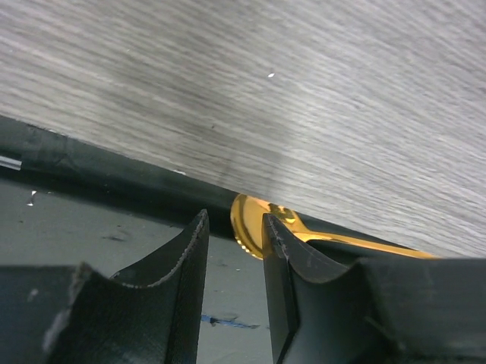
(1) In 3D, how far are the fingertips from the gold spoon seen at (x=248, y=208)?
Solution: 1 cm.
